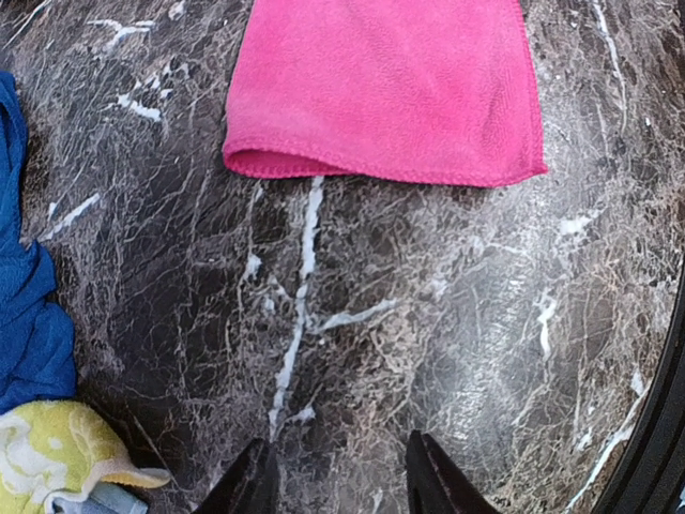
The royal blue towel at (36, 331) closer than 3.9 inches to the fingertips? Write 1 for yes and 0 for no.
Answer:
0
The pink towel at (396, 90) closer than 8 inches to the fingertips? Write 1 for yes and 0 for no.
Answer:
1
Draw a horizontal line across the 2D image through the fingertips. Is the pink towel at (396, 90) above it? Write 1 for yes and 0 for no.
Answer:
1
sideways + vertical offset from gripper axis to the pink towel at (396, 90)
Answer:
right: 1.0 inches; up: 3.7 inches
